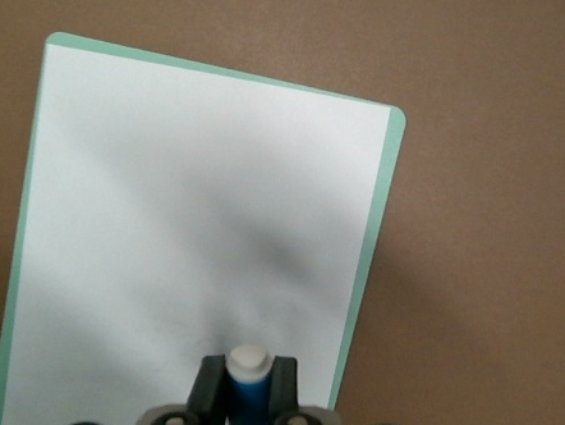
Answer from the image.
(1) the spot at pixel [206, 179] or the blue marker near [248, 414] nearer to camera
Reply in plain English.
Solution: Closer: the blue marker near [248, 414]
(2) From this vantage point, how far off is the spot at pixel [13, 324]? (in centimeters) Reply in plain English.
Solution: Roughly 32.1 cm.
(3) Along the viewing direction, how far away is the spot at pixel [234, 214]? (in centimeters) Reply in plain English.
Solution: The camera is 30.8 cm from the spot at pixel [234, 214].
(4) Tell me if the spot at pixel [451, 128] is beyond 65 cm from the camera. (yes/no)
Solution: No.
(5) Guess how far the spot at pixel [511, 18] is from the lens. (in centimeters) Reply in plain English.
Solution: The depth is 29.0 cm.
